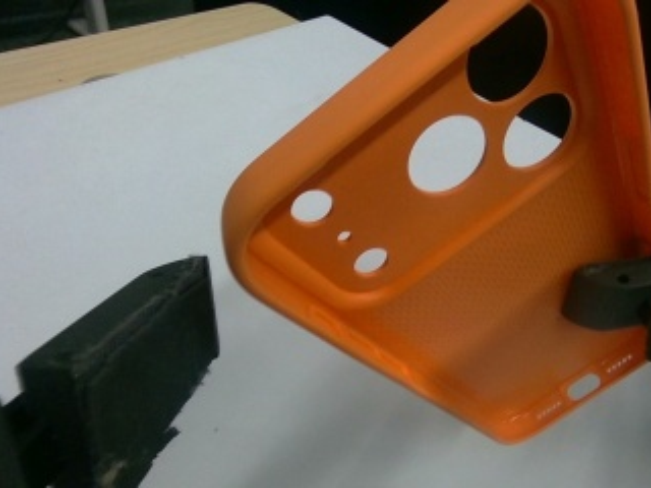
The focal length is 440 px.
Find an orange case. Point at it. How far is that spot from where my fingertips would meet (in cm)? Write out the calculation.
Where the fingertips would meet: at (430, 273), depth ~ 11.4 cm
Orange case: at (448, 318), depth ~ 10.0 cm
Ahead = object depth - fingertip depth = 10.0 - 11.4 = -1.4 cm
Right of the fingertips ~ 0.3 cm
Down from the fingertips ~ 0.9 cm
Straight-line distance = sqrt(ahead**2 + right**2 + down**2) = sqrt((-1.4)**2 + 0.3**2 + 0.9**2) = 1.7 cm
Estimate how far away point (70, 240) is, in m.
0.22
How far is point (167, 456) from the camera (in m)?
0.17
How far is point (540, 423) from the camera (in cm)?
16.2
